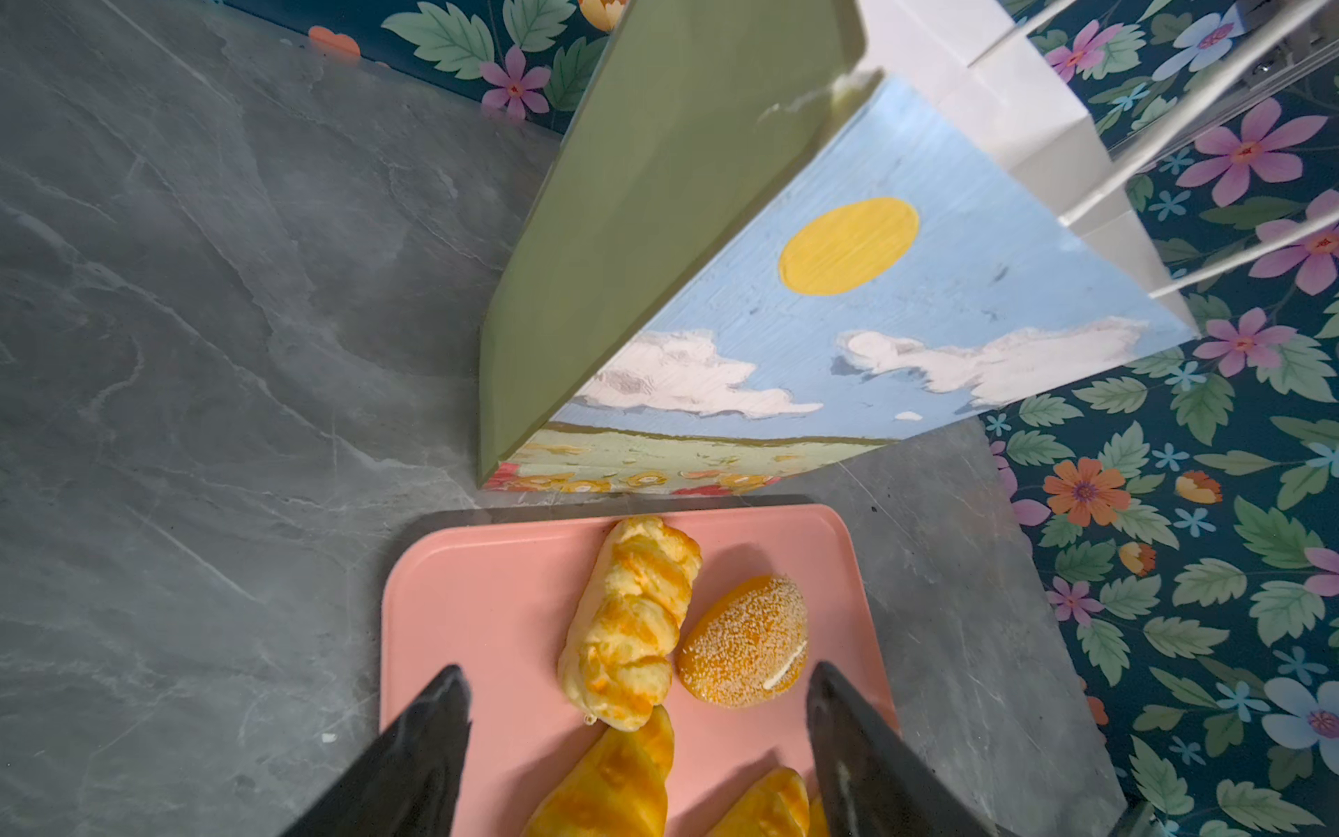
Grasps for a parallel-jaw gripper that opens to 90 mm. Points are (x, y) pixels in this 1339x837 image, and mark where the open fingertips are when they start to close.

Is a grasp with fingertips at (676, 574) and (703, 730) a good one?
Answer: No

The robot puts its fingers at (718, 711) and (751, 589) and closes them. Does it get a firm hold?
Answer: No

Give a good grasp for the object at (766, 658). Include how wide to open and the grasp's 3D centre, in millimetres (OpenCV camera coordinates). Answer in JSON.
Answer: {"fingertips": [[723, 573], [762, 714]], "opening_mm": 87, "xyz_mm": [68, 140, 319]}

